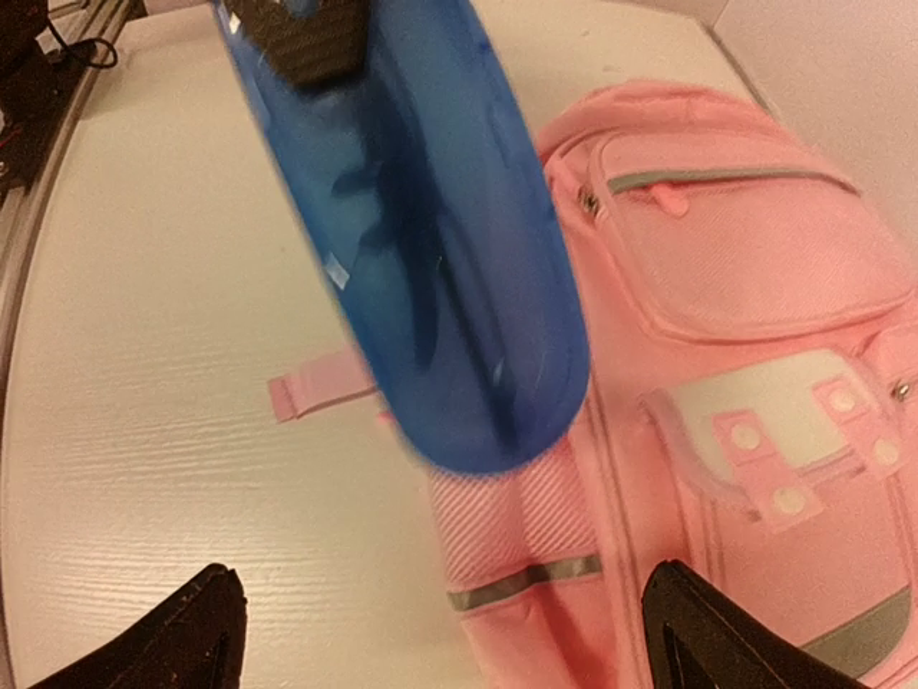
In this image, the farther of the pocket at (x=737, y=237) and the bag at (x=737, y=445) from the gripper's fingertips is the pocket.
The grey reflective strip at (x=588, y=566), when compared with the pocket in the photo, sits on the left.
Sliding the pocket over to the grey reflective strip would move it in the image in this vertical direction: down.
